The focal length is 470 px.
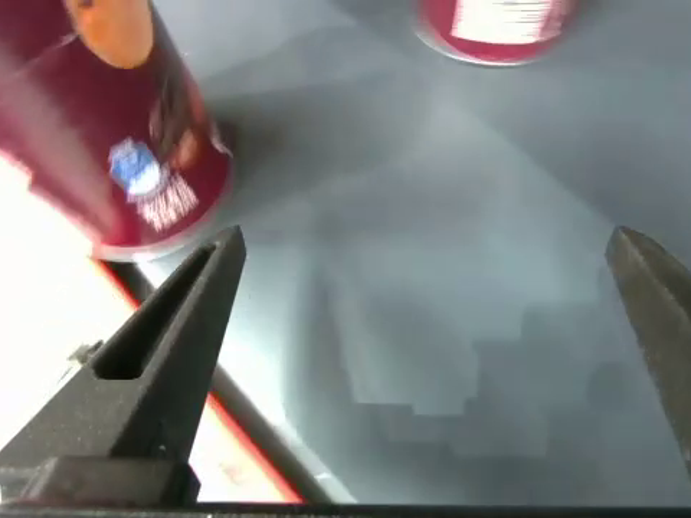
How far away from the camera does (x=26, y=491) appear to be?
0.07 meters

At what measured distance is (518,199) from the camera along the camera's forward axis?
175mm

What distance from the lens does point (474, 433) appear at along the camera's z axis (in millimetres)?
144

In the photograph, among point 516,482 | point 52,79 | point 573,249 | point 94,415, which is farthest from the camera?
point 573,249

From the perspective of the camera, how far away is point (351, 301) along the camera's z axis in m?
0.16

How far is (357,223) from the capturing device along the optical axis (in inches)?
6.83

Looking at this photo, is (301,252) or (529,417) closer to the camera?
(529,417)

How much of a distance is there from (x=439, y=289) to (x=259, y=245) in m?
0.07

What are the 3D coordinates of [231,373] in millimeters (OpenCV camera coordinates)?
(-36, 37, 155)

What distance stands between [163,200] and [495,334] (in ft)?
0.38

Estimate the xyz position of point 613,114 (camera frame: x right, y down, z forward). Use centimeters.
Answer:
(11.3, -6.1, 18.8)

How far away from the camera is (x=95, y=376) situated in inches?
3.20

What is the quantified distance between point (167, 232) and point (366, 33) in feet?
0.41

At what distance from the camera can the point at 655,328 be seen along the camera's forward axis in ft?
0.31

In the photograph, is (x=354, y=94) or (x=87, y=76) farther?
(x=354, y=94)

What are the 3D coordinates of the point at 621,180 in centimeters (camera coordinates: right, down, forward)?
(10.8, -3.1, 17.6)

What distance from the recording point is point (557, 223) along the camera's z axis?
0.558 feet

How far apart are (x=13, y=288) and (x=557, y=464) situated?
0.20 meters

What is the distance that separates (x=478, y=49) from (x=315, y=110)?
0.07m

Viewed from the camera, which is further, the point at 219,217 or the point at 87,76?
the point at 219,217

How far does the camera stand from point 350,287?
0.538 ft

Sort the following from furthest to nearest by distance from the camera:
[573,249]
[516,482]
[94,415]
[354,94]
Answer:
1. [354,94]
2. [573,249]
3. [516,482]
4. [94,415]
